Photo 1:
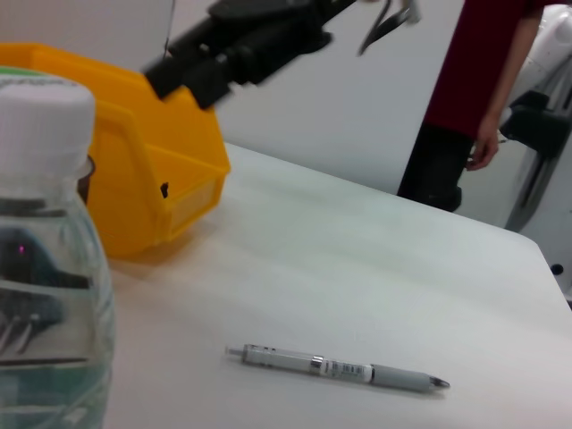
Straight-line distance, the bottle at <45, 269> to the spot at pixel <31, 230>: 0.4 in.
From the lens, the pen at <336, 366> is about 13.7 in away.
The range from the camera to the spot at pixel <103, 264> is 5.8 in.
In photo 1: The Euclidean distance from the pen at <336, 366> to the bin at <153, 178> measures 6.9 in.
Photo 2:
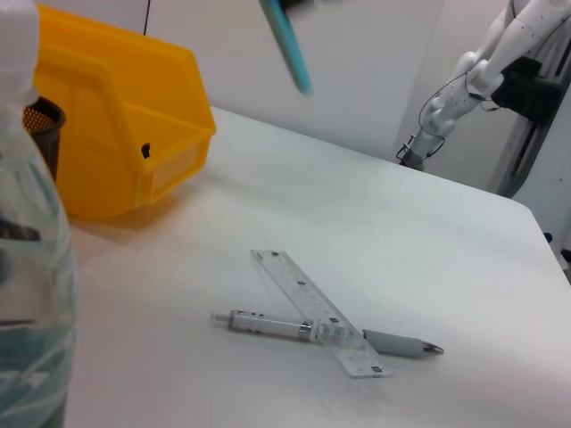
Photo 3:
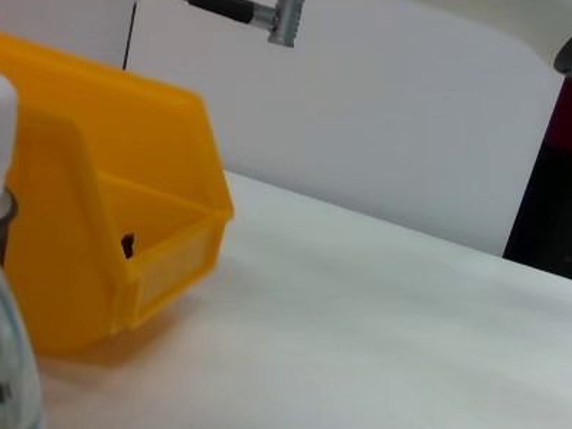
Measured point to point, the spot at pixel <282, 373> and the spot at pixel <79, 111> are 7.4 in apart.
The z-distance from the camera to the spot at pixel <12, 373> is 5.6 in.
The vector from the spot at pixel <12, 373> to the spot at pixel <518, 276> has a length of 25.2 in.
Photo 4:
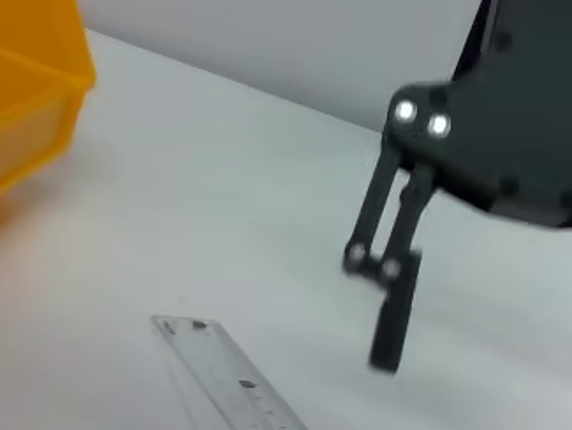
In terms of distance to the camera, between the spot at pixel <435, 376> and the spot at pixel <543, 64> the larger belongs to the spot at pixel <435, 376>.
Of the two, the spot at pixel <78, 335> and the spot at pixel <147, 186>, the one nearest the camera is the spot at pixel <78, 335>.
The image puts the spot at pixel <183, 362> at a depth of 16.0 in.
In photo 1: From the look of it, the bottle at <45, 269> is 5.3 in from the camera.
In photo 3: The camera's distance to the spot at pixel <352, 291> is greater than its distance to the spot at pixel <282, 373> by 5.8 in.
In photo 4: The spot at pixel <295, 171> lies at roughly 25.6 in from the camera.
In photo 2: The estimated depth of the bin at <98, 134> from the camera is 14.2 in.
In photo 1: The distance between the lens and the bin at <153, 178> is 14.9 in.
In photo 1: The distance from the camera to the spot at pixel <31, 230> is 5.1 in.
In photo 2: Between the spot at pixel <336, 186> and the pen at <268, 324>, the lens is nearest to the pen at <268, 324>.
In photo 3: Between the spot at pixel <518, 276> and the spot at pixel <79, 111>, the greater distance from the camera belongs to the spot at pixel <518, 276>.
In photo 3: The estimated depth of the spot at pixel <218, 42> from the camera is 32.8 in.
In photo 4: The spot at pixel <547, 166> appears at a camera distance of 11.2 in.
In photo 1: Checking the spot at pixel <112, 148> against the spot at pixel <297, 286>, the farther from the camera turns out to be the spot at pixel <297, 286>.
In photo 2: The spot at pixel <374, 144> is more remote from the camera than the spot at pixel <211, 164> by 8.7 in.
